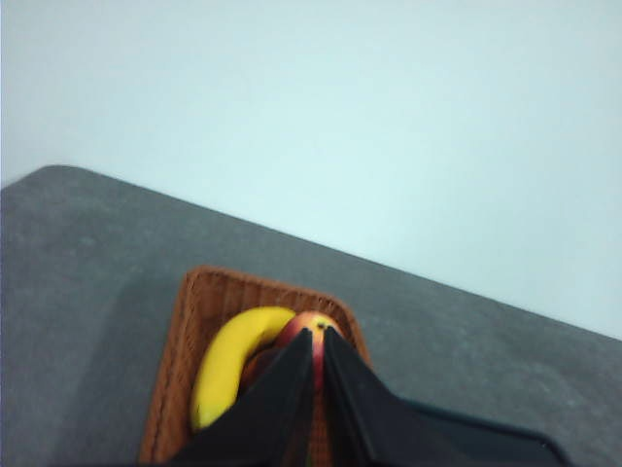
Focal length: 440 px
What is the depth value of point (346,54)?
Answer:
26.7 in
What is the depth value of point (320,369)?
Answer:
5.2 in
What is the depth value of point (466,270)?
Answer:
34.2 in
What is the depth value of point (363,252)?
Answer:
33.0 in
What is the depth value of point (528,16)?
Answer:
26.6 in
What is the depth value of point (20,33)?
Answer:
24.8 in
